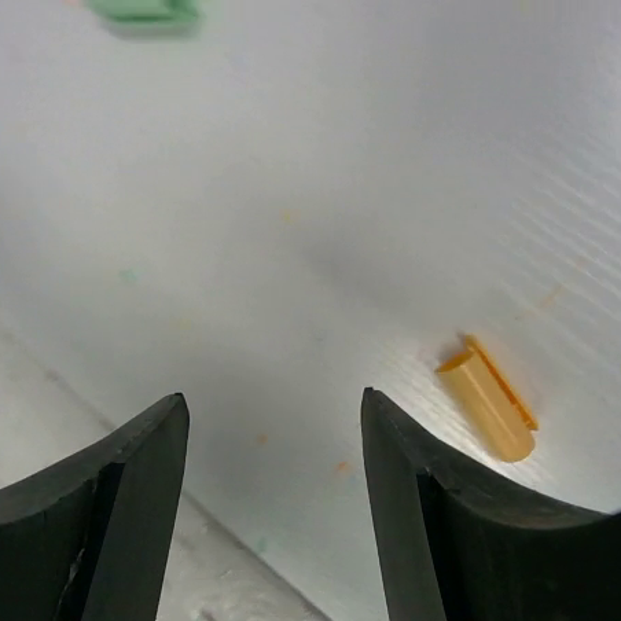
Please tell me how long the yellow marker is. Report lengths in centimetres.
4.6 cm.
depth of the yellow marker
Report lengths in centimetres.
20.3 cm.
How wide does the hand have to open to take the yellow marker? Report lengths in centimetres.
1.9 cm.
